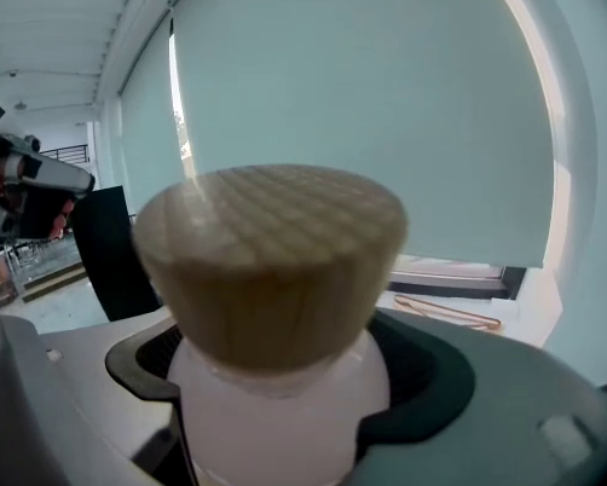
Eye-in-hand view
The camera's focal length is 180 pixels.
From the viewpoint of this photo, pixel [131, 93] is 118.0cm away.
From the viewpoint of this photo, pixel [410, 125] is 42.5cm away.
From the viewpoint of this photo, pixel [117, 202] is 84.2cm away.
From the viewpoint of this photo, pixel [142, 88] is 103.7cm away.
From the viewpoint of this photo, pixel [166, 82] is 84.6cm away.
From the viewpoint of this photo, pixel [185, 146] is 98.4cm away.
